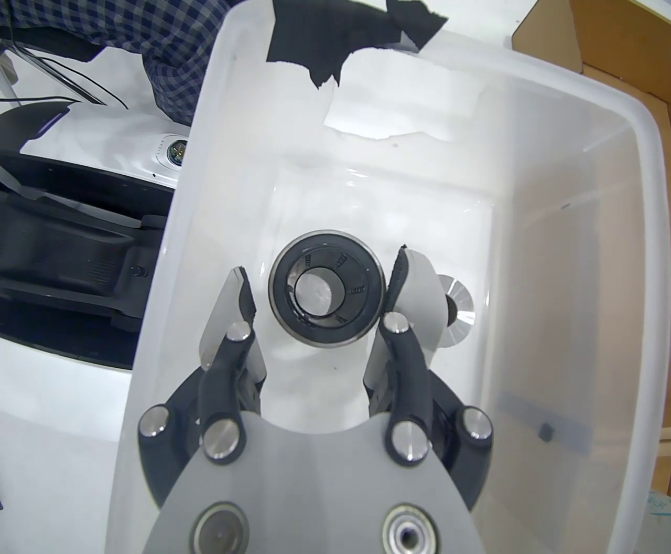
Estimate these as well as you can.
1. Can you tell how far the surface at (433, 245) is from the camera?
Somewhere near 18.3 cm.
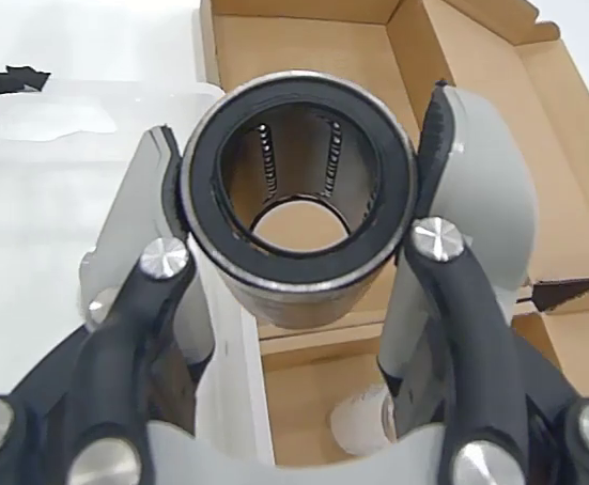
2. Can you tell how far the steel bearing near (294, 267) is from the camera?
Somewhere near 10.6 cm.
